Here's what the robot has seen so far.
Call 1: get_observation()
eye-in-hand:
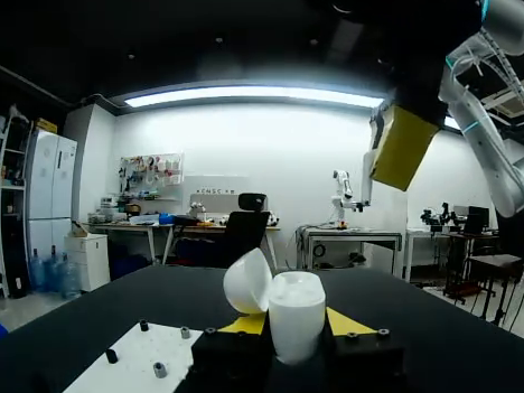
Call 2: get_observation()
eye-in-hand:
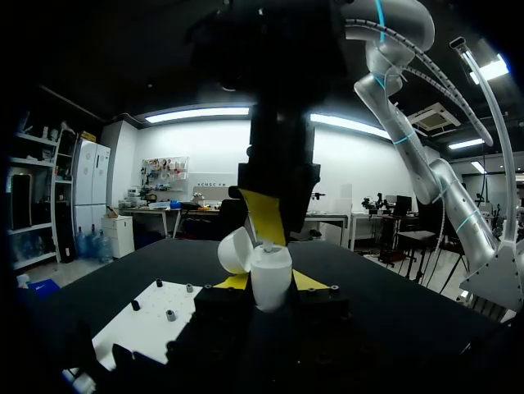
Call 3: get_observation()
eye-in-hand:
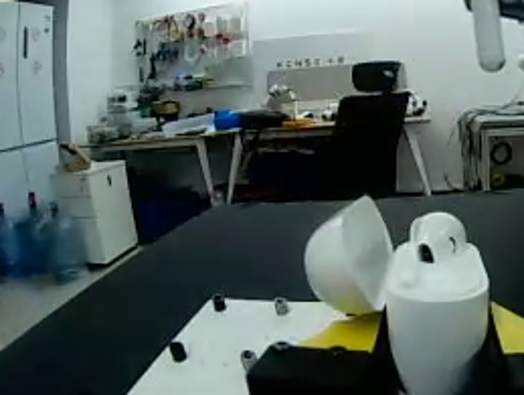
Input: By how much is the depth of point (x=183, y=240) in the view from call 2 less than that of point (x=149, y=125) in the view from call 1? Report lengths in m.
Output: 2.8
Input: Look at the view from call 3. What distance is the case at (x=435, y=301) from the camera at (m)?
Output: 0.1
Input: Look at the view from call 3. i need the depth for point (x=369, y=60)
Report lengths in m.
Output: 2.9
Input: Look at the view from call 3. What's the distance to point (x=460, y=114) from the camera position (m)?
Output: 2.7
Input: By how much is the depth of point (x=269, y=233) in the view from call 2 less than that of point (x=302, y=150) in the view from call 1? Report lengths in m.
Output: 3.0
